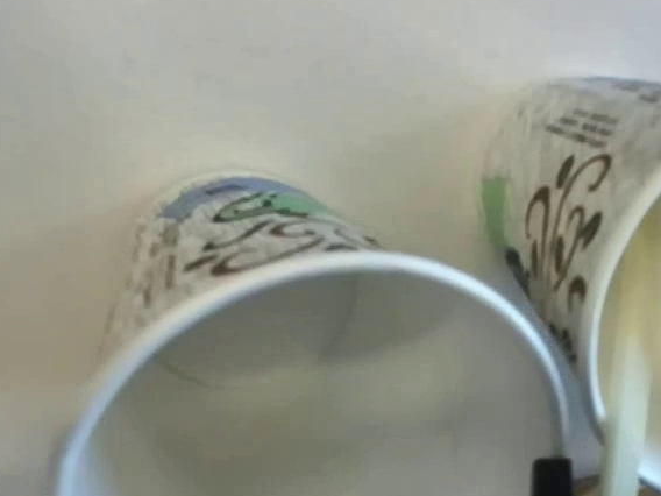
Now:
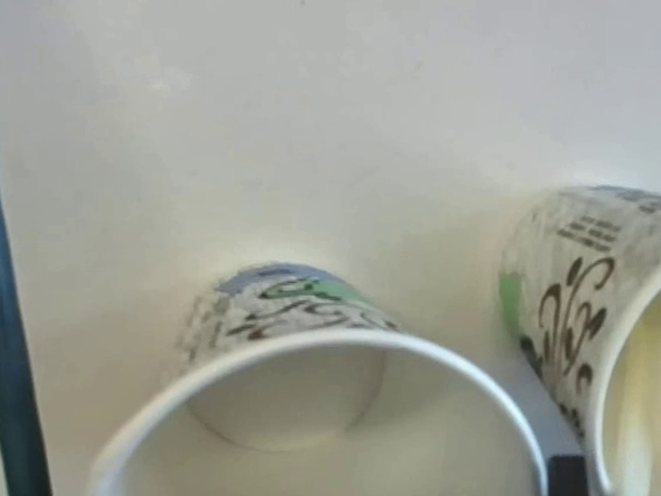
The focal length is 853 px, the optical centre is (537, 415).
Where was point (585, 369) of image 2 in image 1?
[578, 283]
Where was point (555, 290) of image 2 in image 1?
[544, 194]
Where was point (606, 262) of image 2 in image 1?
[602, 160]
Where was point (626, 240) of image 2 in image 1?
[624, 134]
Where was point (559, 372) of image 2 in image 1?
[548, 287]
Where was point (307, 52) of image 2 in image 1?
out of view
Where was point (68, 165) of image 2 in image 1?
out of view
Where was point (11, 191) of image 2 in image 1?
out of view
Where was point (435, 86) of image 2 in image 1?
out of view
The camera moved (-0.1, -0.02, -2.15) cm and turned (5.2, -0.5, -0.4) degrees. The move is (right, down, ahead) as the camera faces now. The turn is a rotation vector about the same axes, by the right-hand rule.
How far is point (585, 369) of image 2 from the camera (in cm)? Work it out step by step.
Same point in image 1: (578, 283)
Lens distortion: small
With the camera's turn undone = (578, 283) rotated by (-5.2, 0.5, 0.4) degrees = (586, 362)
Disparity in y = 362 - 369 = -7 px, too small to triangulate
Estimated depth ≈ 18.6 cm
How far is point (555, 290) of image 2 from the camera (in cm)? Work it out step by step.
Same point in image 1: (544, 194)
Lens distortion: small
With the camera's turn undone = (544, 194) rotated by (-5.2, 0.5, 0.4) degrees = (552, 275)
Disparity in y = 275 - 290 = -15 px
Pixels from centre = 275 - 415 = -140 px
Depth = (focal length * move down - pixels from centre * move ahead) / disparity = (853 * (-0.02) - (-140) * (-2.15)) / (-15) = (-17.06 - 301) / (-15) = -318.06 / (-15) = 21.2 cm
